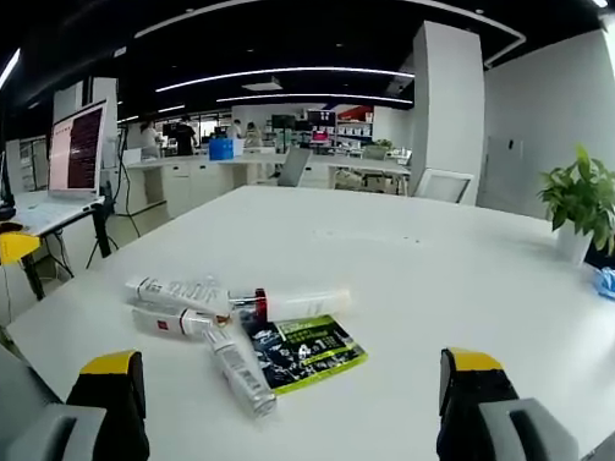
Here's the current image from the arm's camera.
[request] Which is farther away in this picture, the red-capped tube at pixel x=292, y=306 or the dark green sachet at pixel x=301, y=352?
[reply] red-capped tube
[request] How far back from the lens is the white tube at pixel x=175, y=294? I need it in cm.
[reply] 32.7
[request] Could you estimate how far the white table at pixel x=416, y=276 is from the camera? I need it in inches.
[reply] 17.6
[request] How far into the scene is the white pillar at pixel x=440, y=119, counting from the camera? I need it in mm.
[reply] 2225
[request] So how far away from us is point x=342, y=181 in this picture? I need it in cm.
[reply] 479.4
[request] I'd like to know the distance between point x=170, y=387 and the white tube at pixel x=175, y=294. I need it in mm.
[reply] 150
